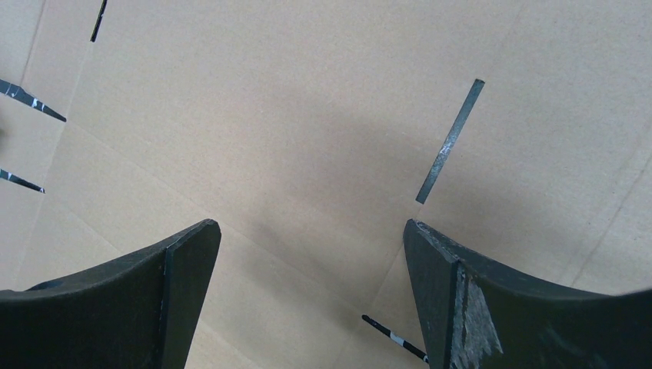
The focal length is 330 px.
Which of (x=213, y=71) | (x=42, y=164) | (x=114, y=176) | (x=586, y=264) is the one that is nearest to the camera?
(x=586, y=264)

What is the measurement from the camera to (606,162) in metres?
0.127

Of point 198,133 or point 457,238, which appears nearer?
point 457,238

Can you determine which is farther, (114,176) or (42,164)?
(42,164)

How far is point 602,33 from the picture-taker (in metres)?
0.128

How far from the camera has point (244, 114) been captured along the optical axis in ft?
0.618

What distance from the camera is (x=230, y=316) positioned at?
0.620 feet

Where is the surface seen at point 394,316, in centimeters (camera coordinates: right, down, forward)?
(3.2, 6.0, 15.5)

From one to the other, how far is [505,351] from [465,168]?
9.1 centimetres

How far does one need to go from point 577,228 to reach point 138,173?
0.241m

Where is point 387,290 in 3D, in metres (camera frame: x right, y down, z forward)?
(0.028, 0.048, 0.156)

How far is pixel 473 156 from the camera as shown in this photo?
14.4 centimetres

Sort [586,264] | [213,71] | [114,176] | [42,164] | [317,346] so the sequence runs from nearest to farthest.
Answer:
[586,264]
[317,346]
[213,71]
[114,176]
[42,164]

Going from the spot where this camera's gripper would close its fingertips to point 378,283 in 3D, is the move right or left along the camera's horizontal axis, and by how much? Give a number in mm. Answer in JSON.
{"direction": "right", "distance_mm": 33}

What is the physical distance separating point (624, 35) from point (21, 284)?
40.7cm

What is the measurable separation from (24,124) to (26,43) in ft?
0.218

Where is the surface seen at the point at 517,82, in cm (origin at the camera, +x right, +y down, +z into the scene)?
(8.0, -4.4, 13.9)

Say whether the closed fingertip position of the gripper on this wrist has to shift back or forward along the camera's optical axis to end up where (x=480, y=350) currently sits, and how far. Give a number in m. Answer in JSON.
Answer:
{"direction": "back", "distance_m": 0.071}

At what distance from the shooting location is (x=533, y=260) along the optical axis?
135 mm

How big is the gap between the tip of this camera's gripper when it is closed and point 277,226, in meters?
0.035

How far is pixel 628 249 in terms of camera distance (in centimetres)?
12.4

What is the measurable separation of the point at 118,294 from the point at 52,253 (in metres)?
0.237

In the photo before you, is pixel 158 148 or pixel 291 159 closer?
pixel 291 159

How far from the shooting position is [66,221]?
0.245 metres

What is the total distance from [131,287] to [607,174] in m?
0.165

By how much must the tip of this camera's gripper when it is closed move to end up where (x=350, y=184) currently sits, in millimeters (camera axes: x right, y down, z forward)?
(20, -20, 15)

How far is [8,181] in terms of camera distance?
0.273 metres
